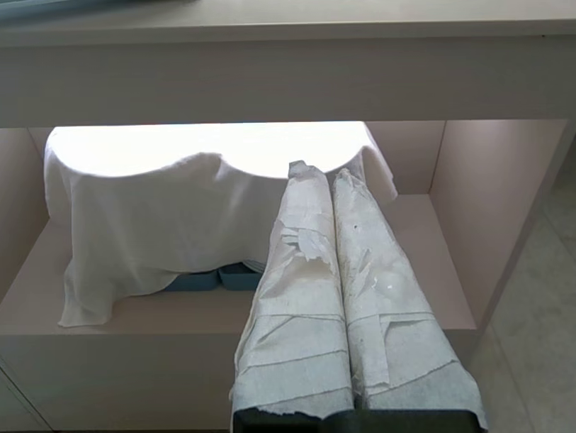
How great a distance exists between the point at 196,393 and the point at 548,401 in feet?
2.702

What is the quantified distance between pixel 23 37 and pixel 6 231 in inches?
20.25

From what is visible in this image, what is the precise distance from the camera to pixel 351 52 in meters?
0.436

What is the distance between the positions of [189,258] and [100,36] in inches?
15.87

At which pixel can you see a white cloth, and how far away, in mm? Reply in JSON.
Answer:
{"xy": [168, 223], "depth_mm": 712}

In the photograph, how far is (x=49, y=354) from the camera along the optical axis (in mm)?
799

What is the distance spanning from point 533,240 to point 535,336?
34.7 cm

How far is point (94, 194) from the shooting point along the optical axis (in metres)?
0.688

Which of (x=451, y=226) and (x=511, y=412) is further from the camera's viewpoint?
(x=511, y=412)

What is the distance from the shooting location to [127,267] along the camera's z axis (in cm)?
75.6

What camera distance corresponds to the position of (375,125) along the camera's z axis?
907 mm

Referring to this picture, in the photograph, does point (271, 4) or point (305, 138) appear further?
point (305, 138)

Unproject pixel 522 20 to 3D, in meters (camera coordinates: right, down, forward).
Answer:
(0.212, -0.177, 0.411)

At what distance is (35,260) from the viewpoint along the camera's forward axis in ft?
2.876

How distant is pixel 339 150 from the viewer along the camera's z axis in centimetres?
69.3

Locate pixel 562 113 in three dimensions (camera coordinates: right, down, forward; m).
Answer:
(0.294, -0.110, 0.487)

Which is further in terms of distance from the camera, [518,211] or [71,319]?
[71,319]

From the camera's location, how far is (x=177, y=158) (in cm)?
68.3
